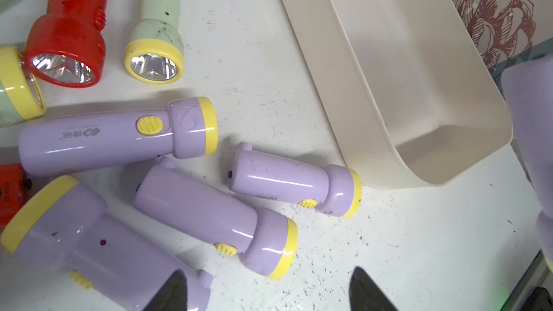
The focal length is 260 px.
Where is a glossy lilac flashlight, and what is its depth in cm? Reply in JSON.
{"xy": [257, 235], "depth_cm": 19.4}
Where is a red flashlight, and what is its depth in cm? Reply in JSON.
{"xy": [64, 54], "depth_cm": 17.2}
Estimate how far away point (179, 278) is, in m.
0.088
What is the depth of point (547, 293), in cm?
37.9
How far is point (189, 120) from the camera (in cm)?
19.3
